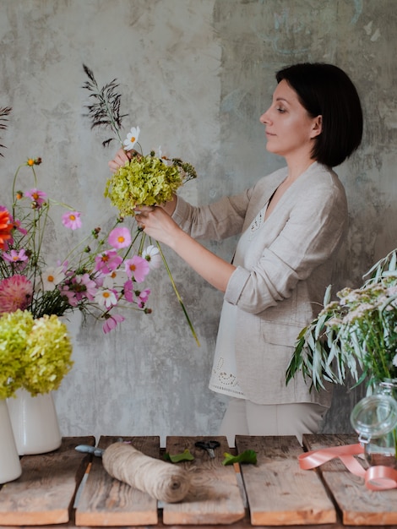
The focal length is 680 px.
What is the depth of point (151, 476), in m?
1.529
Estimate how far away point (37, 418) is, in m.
1.798
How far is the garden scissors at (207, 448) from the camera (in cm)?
189.7
